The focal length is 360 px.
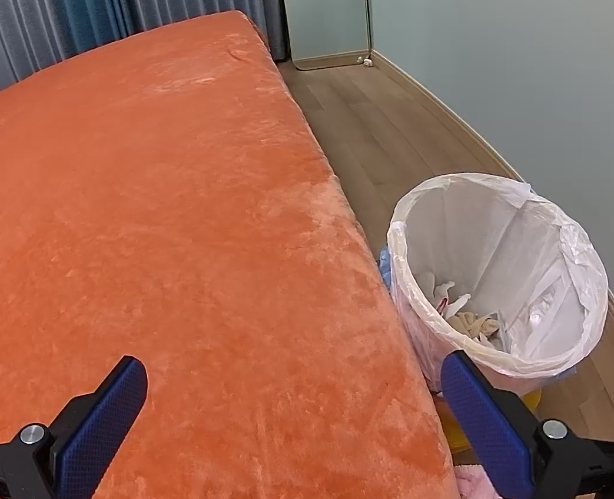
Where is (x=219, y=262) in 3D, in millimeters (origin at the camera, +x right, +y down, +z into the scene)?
(-93, 14, 378)

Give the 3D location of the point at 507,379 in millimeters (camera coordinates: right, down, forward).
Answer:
(169, 108, 257)

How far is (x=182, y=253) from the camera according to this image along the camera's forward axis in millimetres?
391

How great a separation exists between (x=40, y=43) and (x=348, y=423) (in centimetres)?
232.3

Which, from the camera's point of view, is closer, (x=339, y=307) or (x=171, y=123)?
(x=339, y=307)

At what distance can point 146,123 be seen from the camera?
0.617 metres

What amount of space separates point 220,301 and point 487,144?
4.165 ft

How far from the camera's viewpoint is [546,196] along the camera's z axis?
1.000 m

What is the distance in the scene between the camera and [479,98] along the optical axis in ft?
3.930

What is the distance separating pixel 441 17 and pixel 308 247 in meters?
1.399

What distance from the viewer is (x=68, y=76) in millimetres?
981

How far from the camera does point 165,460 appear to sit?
242mm

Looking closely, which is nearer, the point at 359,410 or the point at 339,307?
the point at 359,410

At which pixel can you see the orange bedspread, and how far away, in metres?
(125,232), 0.424 metres

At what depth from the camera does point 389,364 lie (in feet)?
0.976

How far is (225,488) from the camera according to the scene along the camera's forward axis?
0.748 ft

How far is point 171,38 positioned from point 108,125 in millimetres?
639

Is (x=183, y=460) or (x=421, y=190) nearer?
(x=183, y=460)
